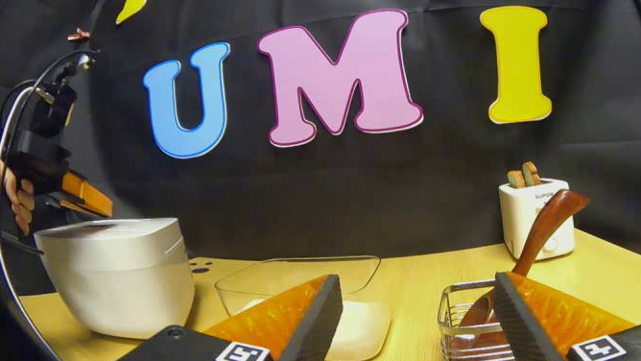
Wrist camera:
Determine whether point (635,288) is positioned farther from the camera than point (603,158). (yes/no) no
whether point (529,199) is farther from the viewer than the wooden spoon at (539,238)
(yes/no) yes
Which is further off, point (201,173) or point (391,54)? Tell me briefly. Probably point (201,173).
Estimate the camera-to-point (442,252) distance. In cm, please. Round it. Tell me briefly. It's 73 cm away.
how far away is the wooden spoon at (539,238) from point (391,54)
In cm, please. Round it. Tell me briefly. About 55 cm apart.
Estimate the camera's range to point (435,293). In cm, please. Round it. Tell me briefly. Estimated at 49 cm.
